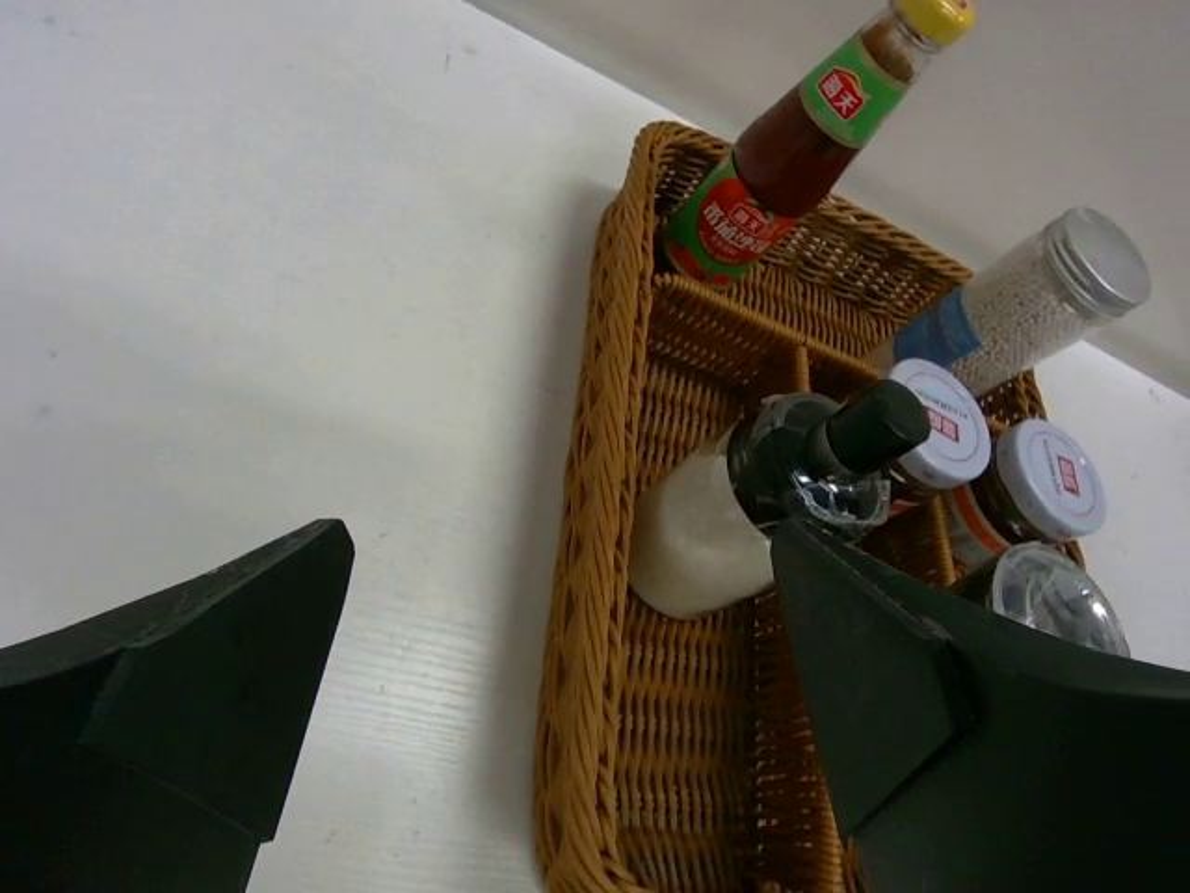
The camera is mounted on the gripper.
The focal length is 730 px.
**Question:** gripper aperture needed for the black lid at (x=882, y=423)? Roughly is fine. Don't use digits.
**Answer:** Three centimetres

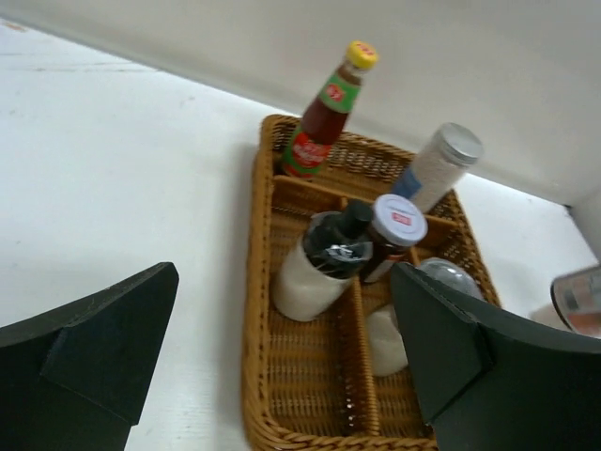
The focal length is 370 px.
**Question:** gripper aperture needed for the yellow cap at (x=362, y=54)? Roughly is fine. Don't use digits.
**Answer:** Three centimetres

